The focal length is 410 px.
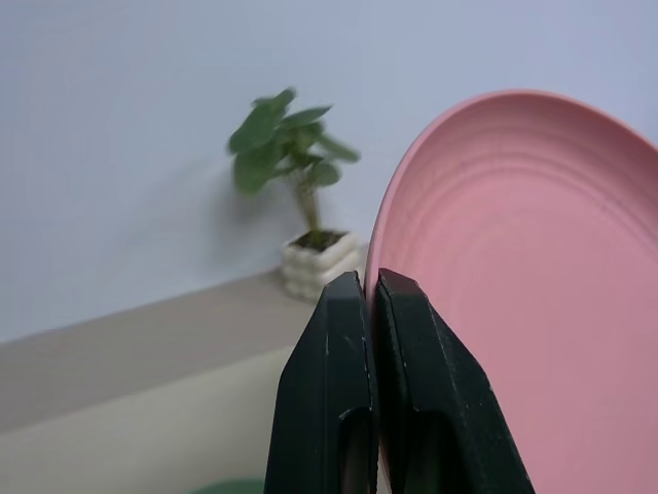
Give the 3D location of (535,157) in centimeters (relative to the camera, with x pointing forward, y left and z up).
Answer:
(16.4, -8.3, 3.6)

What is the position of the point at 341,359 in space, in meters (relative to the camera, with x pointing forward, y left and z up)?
(0.067, -0.002, -0.018)

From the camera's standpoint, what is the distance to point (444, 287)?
5.18 inches

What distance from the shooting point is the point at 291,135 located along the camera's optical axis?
499 millimetres

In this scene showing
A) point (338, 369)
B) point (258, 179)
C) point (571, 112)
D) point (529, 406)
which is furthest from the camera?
point (258, 179)

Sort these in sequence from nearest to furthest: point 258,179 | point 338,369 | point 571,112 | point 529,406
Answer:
point 338,369 → point 529,406 → point 571,112 → point 258,179

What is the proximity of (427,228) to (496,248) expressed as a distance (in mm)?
30

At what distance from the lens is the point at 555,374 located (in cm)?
13.3

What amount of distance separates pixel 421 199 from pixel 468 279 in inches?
1.23

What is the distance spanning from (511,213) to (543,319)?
1.58 inches

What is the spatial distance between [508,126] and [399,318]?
4.54 inches

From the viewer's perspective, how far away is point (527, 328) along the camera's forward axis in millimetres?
137

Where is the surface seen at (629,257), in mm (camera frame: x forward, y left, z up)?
(170, -126, -4)

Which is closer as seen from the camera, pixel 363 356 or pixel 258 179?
pixel 363 356

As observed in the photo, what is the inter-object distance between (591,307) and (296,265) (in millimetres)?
431

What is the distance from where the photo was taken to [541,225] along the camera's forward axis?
0.157 metres

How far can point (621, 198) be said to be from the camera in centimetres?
17.5

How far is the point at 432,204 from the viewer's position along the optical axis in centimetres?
13.7

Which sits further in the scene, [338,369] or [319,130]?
[319,130]

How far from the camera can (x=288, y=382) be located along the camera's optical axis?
65 millimetres

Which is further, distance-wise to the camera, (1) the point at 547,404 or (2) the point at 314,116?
(2) the point at 314,116

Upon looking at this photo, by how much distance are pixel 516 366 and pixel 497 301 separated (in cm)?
2.2

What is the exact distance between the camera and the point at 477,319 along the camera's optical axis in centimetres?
13.2
